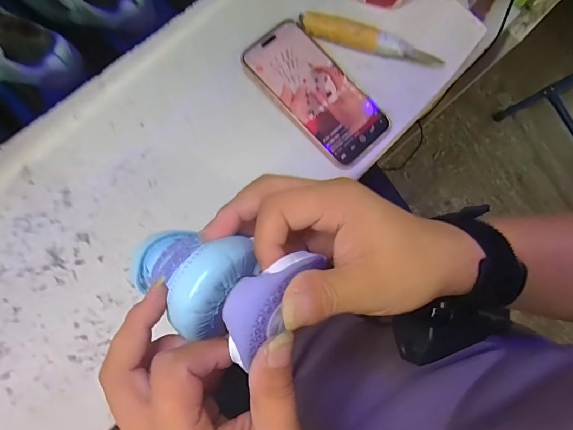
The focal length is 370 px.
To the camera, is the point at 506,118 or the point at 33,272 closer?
the point at 33,272

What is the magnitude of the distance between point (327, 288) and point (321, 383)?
21.6 cm

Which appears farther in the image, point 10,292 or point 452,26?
point 452,26

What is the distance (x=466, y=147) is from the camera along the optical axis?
136.2 cm

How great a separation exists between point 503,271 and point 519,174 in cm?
137.9

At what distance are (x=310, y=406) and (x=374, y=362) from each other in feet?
0.230

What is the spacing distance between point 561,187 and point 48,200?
169.8cm

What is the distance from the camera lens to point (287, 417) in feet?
0.592

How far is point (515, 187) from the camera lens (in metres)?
1.365

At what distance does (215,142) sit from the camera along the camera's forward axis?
0.394 metres

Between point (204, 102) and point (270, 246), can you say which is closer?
point (270, 246)

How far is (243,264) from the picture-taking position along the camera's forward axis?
0.205m

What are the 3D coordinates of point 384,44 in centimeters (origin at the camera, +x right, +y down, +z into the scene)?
(10.7, -18.6, 40.7)

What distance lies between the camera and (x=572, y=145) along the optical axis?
138.6cm

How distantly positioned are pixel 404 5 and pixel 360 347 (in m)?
0.381

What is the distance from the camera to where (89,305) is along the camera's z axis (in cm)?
34.5

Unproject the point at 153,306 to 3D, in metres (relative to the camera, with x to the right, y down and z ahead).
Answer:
(-0.070, 0.048, 0.196)

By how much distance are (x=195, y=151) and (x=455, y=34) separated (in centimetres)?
33.0

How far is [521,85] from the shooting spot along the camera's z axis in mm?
1441

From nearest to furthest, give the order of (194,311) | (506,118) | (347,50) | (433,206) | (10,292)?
(194,311)
(10,292)
(347,50)
(433,206)
(506,118)

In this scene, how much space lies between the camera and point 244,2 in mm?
411

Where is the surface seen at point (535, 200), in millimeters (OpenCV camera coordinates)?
(915, -55, 1372)

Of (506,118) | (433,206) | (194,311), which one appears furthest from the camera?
(506,118)
